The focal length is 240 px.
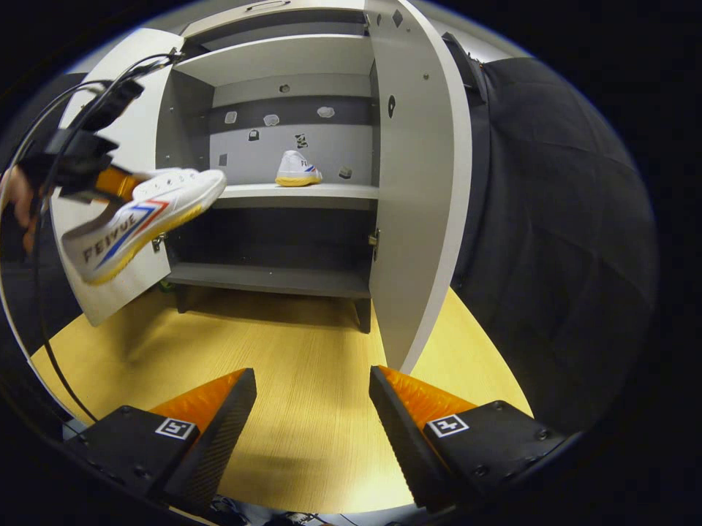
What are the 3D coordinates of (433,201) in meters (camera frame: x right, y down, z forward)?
(0.071, -0.057, 0.180)

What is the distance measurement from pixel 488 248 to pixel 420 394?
39.85 inches

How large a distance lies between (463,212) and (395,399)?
0.470 ft

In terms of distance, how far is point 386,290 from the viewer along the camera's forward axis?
12.86 inches

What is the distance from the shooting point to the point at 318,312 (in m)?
0.57

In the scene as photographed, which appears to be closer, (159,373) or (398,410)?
(398,410)

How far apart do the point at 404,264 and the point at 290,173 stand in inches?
10.46

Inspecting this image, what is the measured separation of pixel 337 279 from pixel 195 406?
1.377 feet

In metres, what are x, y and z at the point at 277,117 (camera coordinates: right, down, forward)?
(-0.186, -0.480, 0.522)

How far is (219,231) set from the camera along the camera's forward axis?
686 millimetres

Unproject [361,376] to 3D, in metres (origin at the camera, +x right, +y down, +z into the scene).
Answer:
(0.028, 0.235, 0.383)

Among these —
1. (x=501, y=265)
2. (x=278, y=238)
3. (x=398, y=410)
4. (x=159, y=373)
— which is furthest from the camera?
(x=501, y=265)

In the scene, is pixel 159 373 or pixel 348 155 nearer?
pixel 159 373

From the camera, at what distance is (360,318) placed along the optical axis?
19.66 inches

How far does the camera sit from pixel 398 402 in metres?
0.09

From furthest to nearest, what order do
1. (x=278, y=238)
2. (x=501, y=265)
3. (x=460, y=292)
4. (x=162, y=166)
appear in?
(x=460, y=292), (x=501, y=265), (x=278, y=238), (x=162, y=166)

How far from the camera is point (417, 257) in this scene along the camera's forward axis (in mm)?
217

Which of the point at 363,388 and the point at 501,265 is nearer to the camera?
the point at 363,388

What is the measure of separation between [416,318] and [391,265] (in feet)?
0.38

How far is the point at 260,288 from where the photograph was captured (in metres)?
0.43

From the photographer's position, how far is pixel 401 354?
0.745 feet

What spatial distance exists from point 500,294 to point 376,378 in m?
0.95

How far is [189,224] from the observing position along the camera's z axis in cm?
50.9
